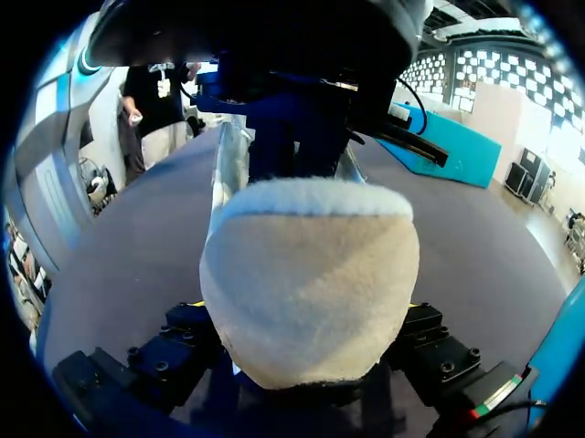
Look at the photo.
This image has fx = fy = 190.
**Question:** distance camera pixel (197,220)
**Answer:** 21.1 cm.

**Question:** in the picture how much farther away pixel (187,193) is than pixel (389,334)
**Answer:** 20.9 cm.

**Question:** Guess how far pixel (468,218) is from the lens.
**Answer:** 23.9 cm.

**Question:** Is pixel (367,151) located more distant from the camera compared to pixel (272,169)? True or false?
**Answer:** True.

